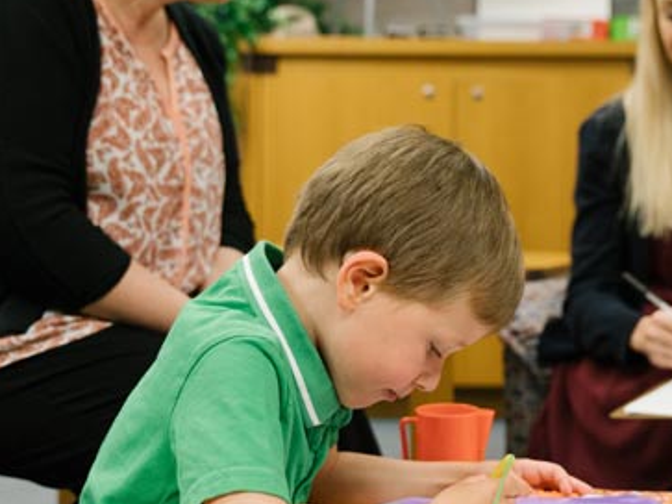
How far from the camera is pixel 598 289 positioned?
1.84 meters

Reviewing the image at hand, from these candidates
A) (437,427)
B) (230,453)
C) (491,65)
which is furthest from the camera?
(491,65)

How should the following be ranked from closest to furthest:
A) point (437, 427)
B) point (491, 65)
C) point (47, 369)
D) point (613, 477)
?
point (437, 427), point (47, 369), point (613, 477), point (491, 65)

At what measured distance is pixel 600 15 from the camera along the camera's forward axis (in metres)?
3.70

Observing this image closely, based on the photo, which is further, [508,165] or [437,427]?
[508,165]

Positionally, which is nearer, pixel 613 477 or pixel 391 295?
pixel 391 295

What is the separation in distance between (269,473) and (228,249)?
0.86 metres

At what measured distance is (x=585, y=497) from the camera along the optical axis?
1007 millimetres

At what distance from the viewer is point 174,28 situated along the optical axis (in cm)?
157

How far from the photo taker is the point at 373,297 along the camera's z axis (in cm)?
84

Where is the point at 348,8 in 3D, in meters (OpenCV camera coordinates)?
(0.04, -0.80, 4.00)

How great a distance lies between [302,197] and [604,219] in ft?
3.54

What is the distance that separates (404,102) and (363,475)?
251cm

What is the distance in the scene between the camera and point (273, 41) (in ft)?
11.3

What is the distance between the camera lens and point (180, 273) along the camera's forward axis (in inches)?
58.3

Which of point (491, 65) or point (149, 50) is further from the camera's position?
point (491, 65)

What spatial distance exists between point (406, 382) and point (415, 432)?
0.26 m

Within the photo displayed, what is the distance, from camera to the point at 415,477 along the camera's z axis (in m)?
1.01

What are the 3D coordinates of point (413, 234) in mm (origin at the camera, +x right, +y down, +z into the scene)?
(52, -12, 819)

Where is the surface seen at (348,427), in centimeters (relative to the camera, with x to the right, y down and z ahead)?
(2, 20, 138)

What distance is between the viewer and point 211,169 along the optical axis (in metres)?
1.52

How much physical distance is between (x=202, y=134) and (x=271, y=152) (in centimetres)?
200

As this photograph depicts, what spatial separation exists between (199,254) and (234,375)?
74 cm
